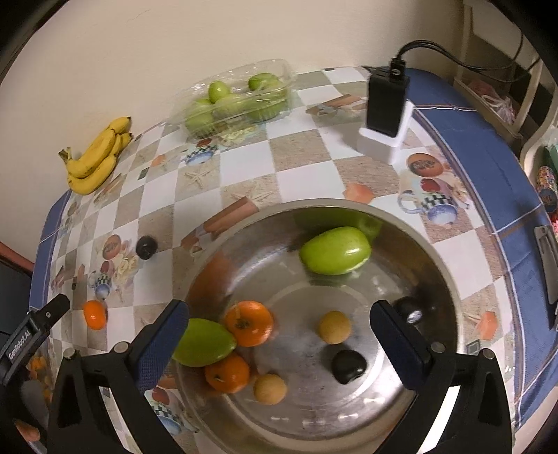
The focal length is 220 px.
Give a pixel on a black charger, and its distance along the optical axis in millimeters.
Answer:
(387,101), 151 millimeters

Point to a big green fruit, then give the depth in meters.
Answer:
(334, 254), 0.153 meters

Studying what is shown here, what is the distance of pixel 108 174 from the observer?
0.333 m

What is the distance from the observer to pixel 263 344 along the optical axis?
0.543ft

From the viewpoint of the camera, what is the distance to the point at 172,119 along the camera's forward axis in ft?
0.825

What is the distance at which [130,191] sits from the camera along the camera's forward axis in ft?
0.936

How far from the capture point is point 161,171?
28.1cm

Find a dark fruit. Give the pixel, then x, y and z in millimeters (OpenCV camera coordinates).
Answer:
[348, 366], at (50, 90, 128)

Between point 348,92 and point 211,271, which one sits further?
point 348,92

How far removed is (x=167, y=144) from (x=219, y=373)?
13.98 inches

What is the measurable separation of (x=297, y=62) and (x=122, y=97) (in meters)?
0.367

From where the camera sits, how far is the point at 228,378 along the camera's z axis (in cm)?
13.5

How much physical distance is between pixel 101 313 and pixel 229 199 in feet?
0.741

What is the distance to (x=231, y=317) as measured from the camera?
150 millimetres

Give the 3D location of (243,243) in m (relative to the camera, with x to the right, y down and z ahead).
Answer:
(-0.029, 0.003, 0.180)

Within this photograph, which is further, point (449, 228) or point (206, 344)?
point (449, 228)

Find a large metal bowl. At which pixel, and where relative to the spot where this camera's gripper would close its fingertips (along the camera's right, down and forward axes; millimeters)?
(447, 279), offset (127, -7, -7)

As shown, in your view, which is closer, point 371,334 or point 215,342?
point 215,342

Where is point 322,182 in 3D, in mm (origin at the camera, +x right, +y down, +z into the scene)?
(47, -61, 216)

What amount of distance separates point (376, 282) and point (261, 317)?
9.9 cm

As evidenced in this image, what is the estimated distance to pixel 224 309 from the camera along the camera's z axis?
0.594 feet
